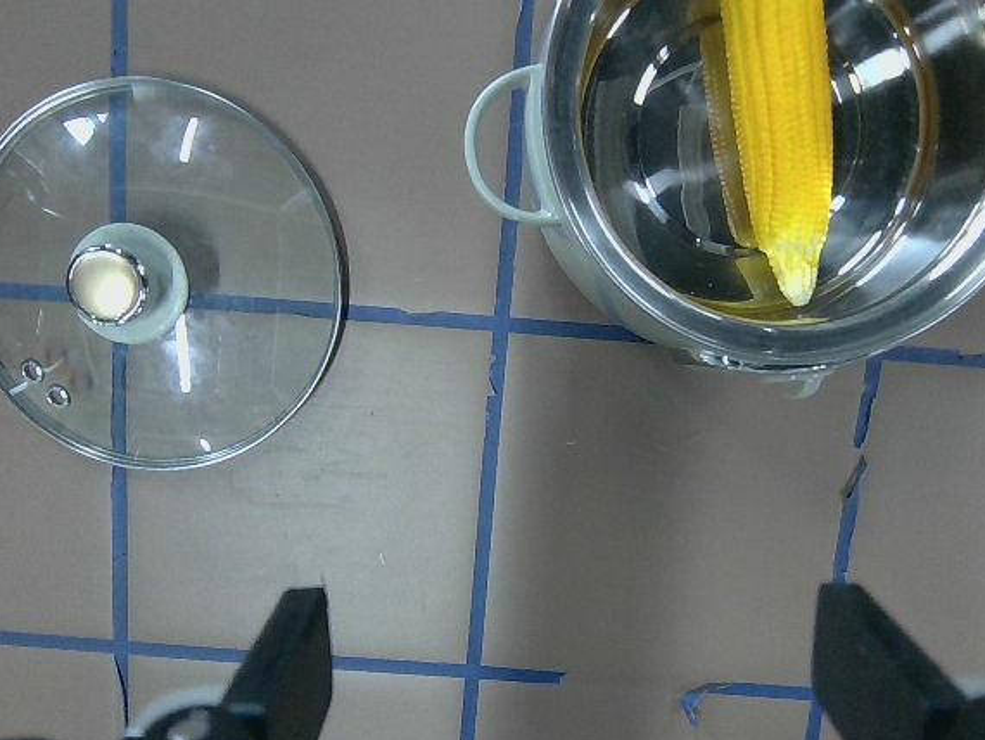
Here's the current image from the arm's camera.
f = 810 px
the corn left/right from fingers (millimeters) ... 115 right
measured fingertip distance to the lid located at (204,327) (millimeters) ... 416
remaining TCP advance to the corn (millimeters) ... 273
